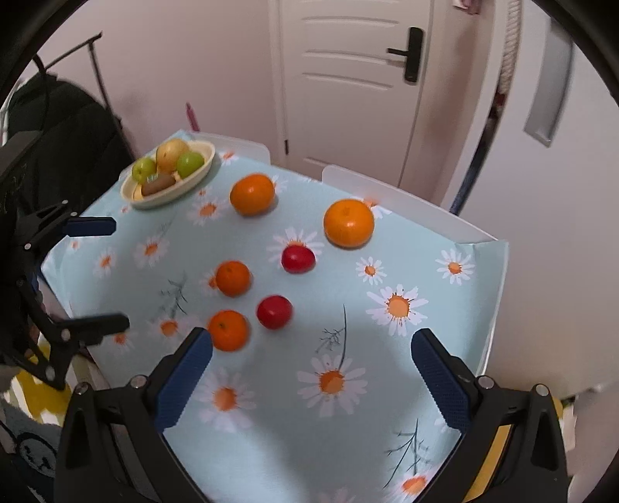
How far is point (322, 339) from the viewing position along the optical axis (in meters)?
0.208

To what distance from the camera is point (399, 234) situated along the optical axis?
27.9cm

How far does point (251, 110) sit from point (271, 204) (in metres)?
1.071

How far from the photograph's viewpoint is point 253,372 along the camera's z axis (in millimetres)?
189

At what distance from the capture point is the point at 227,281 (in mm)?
214

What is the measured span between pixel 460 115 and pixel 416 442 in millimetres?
1068

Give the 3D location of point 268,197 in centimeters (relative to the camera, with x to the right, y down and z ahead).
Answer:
(-5.2, -8.2, 28.4)

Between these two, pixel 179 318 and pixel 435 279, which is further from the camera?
pixel 435 279

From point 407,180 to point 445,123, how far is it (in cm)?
38.6

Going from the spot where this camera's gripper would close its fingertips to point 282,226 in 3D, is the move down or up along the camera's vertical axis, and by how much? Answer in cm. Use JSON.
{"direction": "up", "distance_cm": 8.2}

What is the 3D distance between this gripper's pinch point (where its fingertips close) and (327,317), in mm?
93

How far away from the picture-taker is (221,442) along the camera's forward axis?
149mm

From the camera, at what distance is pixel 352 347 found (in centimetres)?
20.2

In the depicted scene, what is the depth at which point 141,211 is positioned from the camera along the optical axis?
1.041ft

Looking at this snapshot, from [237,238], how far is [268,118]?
1225mm

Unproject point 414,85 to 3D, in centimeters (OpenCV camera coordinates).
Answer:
(43.7, -74.9, 71.3)

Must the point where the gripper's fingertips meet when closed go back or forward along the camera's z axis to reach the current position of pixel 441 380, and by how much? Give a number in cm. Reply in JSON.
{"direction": "back", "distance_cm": 5.5}

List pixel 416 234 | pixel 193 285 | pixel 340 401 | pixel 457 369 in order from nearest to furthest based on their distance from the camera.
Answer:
pixel 457 369 → pixel 340 401 → pixel 193 285 → pixel 416 234

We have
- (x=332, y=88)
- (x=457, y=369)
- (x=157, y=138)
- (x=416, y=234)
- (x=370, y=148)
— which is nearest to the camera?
(x=457, y=369)

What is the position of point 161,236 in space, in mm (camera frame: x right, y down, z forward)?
(-208, -38, 284)

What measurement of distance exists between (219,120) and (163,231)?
36.49 inches

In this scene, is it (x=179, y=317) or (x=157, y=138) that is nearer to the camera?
(x=179, y=317)

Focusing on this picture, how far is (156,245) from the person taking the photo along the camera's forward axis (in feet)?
0.901

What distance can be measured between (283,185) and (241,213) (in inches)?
3.35

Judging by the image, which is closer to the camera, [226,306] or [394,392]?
[394,392]

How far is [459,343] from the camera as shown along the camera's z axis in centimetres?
19.3

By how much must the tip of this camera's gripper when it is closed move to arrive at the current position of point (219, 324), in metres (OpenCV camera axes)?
(-0.078, 0.015, 0.056)
